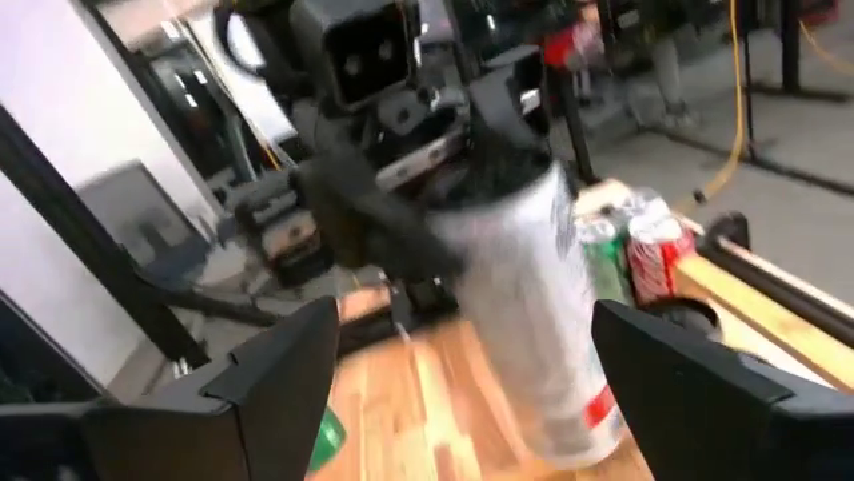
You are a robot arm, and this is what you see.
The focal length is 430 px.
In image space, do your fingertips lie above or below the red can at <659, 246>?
below
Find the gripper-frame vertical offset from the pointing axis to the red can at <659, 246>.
4.1 in down
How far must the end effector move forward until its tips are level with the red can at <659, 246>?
12.3 in
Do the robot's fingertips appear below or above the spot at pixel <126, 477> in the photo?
above
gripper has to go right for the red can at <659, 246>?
yep
